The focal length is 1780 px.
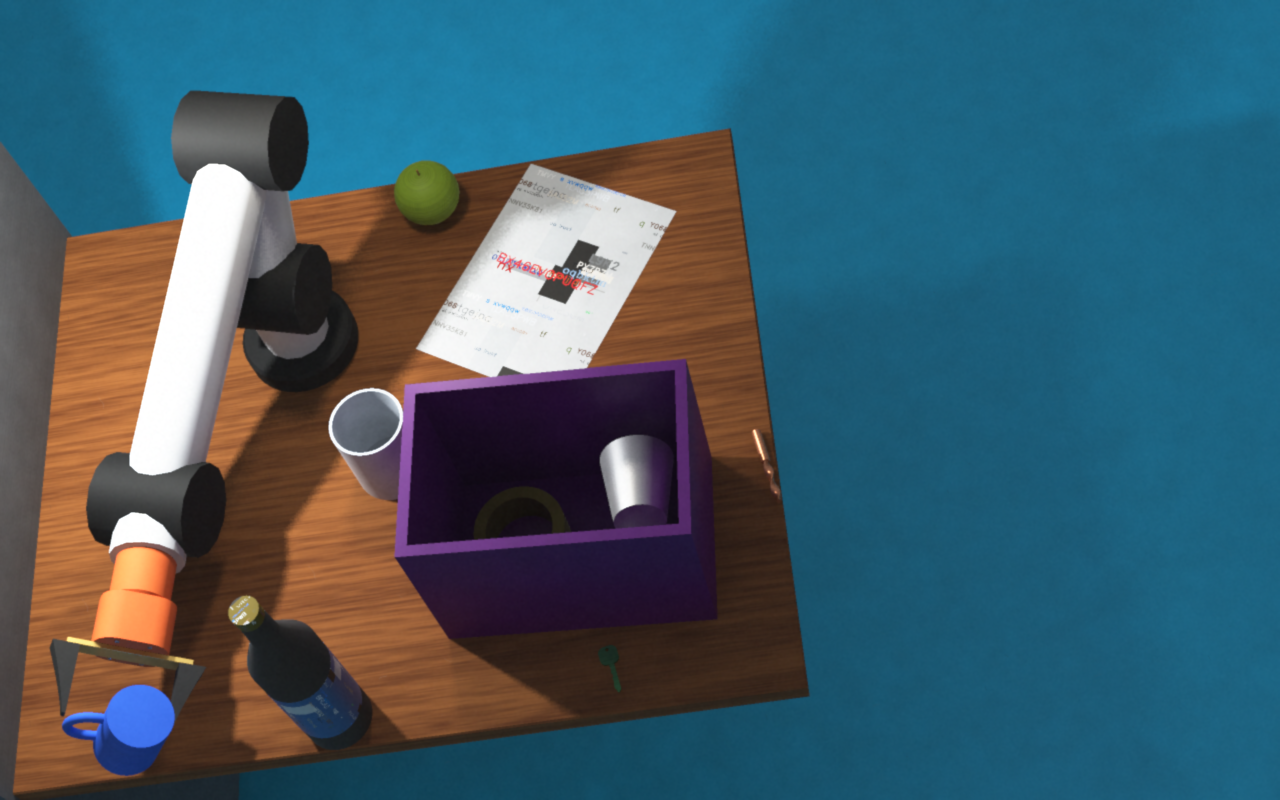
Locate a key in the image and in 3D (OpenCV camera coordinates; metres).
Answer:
[610, 660], at (-0.032, 0.282, 1.928)

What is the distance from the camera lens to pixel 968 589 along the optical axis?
2647 mm

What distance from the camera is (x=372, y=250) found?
2.254m

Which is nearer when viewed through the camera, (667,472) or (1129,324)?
(667,472)

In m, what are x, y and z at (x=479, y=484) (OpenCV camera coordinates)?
(-0.186, 0.098, 2.060)

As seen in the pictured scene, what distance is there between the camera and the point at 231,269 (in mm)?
1953

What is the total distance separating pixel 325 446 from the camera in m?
2.122

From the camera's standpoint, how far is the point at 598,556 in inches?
70.45

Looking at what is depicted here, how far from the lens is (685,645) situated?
1.926 meters

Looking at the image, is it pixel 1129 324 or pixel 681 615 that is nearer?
pixel 681 615

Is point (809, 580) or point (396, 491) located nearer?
point (396, 491)

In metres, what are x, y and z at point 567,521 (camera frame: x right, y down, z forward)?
(-0.082, 0.138, 2.019)

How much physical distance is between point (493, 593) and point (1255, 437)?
1373 millimetres

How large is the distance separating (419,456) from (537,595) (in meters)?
0.192

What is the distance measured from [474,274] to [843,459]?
81.6cm

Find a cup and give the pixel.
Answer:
(637, 480)

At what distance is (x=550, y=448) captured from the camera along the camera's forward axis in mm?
1987

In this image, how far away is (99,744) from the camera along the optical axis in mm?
1832

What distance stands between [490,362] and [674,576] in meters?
0.440
